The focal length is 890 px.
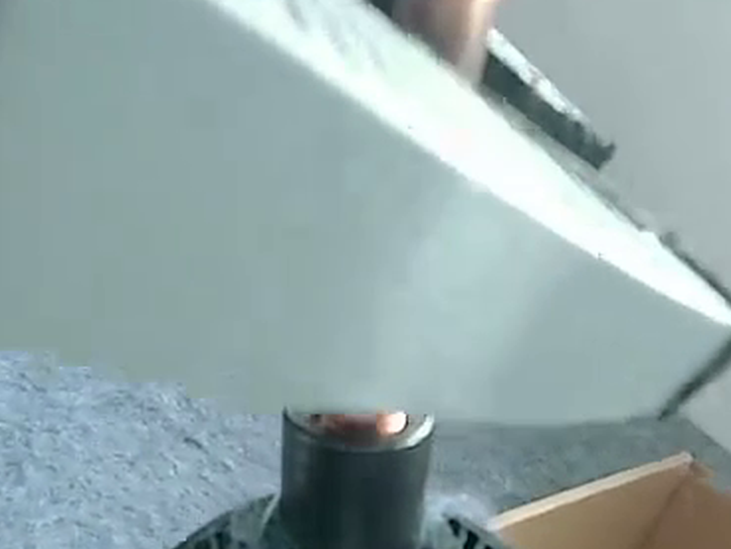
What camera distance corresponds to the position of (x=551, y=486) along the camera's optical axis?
1.253ft

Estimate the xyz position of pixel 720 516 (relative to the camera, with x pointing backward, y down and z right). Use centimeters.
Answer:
(-34.3, 9.6, 14.1)

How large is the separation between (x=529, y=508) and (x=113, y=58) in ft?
0.834

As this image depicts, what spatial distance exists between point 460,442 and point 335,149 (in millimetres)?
348

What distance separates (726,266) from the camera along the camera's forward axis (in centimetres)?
47.5

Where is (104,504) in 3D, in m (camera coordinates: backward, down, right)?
(-0.278, 0.072, -0.082)

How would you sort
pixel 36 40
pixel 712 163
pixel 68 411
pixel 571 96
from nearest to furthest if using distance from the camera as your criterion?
pixel 36 40, pixel 68 411, pixel 712 163, pixel 571 96

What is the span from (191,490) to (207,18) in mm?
273

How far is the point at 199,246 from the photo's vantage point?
4.7cm

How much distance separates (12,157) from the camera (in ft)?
0.144

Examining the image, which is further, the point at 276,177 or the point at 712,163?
the point at 712,163

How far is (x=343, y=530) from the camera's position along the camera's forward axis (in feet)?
0.339

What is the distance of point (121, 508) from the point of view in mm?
279

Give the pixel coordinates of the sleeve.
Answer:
[357,532]

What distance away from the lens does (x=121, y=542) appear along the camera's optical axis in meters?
0.268

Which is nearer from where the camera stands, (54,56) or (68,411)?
(54,56)

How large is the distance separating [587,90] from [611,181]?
56mm

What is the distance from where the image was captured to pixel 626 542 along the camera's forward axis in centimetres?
33.8
